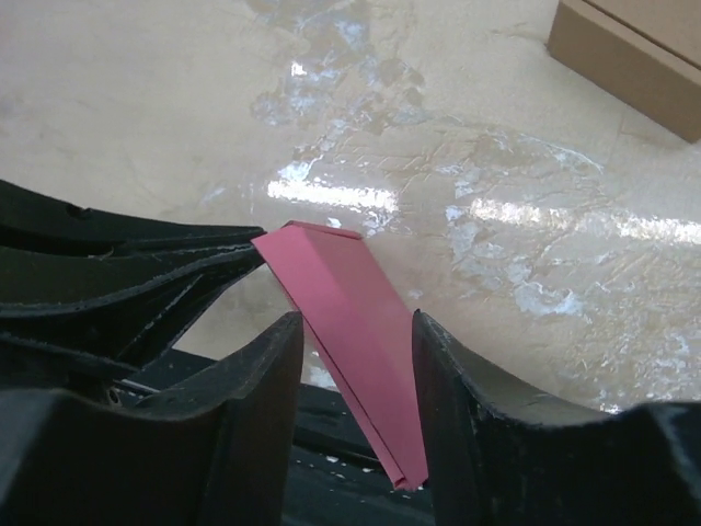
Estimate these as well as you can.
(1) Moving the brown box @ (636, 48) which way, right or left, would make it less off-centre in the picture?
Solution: left
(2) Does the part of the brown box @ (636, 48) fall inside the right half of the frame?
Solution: yes
